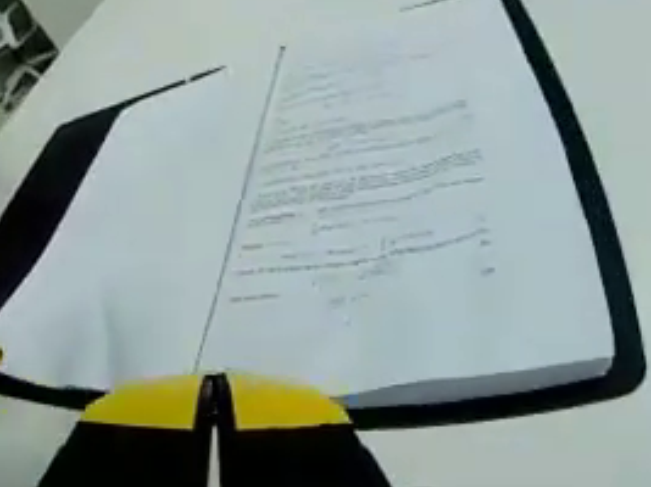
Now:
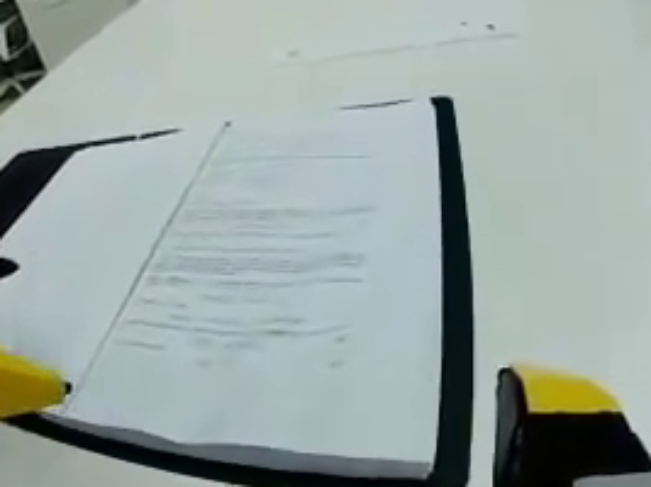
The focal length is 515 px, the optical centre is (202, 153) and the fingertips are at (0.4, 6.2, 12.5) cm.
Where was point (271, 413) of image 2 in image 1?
[430, 338]
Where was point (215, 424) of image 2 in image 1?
[371, 366]
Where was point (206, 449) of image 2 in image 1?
[367, 396]
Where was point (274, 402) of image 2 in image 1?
[429, 326]
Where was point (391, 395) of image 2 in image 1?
[555, 291]
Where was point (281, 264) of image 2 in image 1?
[390, 177]
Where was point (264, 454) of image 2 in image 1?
[431, 387]
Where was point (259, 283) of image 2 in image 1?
[372, 203]
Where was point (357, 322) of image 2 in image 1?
[494, 221]
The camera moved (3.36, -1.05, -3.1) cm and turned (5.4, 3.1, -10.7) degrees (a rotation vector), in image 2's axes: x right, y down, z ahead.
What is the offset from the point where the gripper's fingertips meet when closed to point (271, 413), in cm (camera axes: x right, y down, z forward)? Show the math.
Same point in image 1: (430, 338)
Lens distortion: too large to triangulate
Depth by eye ~ 20.8 cm
Right of the camera ~ 3.1 cm
Down from the camera ~ 11.6 cm
From the fingertips = (right, down, depth) - fingertips = (3.1, 11.6, 20.8) - (0.4, 6.2, 12.5) = (2.7, 5.4, 8.3) cm
If I closed now, would that point be between the fingertips? no
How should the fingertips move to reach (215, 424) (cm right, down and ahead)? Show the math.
Same point in image 1: (371, 366)
Lens distortion: too large to triangulate
Depth by eye ~ 21.1 cm
Right of the camera ~ 0.6 cm
Down from the camera ~ 12.3 cm
From the fingertips = (right, down, depth) - fingertips = (0.6, 12.3, 21.1) - (0.4, 6.2, 12.5) = (0.2, 6.1, 8.6) cm
If I closed now, would that point be between the fingertips? no
